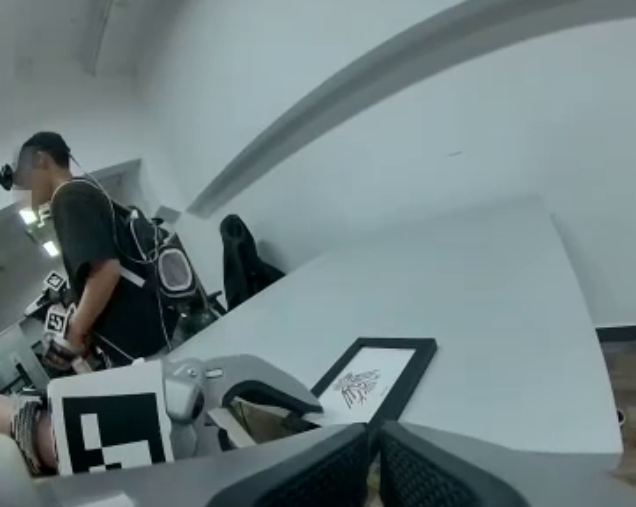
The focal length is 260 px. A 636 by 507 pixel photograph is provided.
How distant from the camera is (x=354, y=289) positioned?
59.8 centimetres

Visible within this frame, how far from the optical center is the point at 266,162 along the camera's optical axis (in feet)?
5.60

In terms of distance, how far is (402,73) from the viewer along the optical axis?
999 mm

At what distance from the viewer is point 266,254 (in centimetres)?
205.0

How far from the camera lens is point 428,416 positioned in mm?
188

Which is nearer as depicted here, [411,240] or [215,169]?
[411,240]

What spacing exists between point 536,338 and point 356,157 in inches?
47.94

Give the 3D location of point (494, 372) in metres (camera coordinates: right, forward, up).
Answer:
(0.161, 0.195, -0.109)

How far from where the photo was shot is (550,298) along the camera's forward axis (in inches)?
9.55

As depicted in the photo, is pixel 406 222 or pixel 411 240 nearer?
pixel 411 240

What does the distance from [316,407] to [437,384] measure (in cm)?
12.1

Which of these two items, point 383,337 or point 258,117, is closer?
point 383,337

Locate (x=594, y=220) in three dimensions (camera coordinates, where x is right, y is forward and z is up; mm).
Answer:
(1009, 672, 170)

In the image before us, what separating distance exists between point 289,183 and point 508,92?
4.021ft

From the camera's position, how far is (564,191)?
0.73m

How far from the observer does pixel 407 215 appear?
121.0cm

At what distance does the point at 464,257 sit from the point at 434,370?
0.34m

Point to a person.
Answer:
(101, 273)
